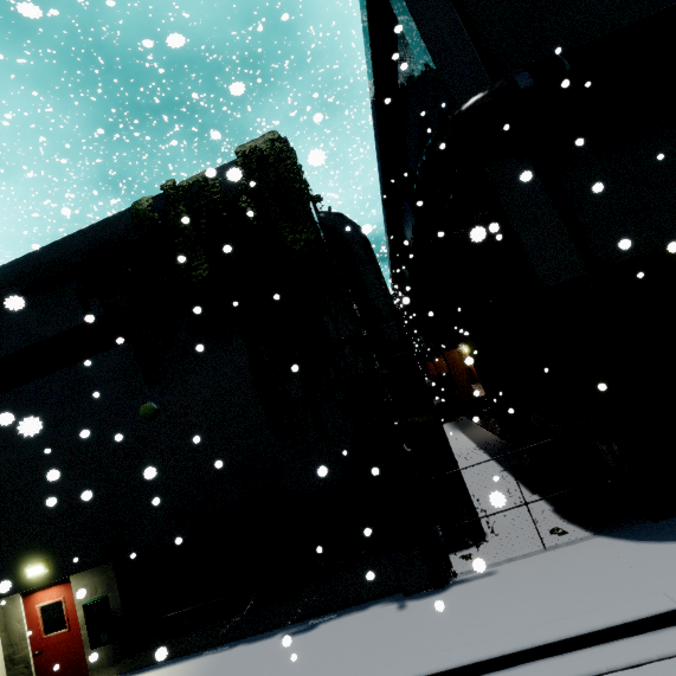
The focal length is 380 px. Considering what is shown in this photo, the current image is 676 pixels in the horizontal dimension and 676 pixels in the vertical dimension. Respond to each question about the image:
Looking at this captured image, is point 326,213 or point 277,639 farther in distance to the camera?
point 326,213

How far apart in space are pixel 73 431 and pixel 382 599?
338 inches

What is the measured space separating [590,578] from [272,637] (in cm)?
634

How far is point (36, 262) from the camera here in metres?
10.4

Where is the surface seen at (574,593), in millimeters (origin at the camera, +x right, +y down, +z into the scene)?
(3852, 4148, 6308)

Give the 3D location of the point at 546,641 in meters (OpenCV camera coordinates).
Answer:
(2.98, 4.32, 5.56)

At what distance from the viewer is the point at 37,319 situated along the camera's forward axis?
1041cm

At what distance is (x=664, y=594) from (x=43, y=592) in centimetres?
1299

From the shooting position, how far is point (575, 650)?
549 cm

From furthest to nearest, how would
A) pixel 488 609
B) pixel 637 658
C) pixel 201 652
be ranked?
pixel 201 652, pixel 488 609, pixel 637 658

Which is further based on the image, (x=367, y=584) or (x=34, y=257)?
(x=34, y=257)

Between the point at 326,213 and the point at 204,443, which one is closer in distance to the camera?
the point at 204,443

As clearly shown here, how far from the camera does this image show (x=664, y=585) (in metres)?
5.82

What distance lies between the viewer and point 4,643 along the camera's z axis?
31.3ft

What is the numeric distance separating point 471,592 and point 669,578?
311cm

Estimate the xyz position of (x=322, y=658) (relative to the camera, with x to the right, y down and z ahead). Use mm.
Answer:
(-279, 5743, 6948)

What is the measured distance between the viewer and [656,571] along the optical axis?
6165 mm

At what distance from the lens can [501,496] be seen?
3.25 meters

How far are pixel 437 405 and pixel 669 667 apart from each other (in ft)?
85.1

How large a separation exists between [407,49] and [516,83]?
6246 millimetres

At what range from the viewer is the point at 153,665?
29.0ft

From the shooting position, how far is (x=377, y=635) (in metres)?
7.07

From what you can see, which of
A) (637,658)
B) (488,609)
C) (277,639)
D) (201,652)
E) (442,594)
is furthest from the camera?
(201,652)
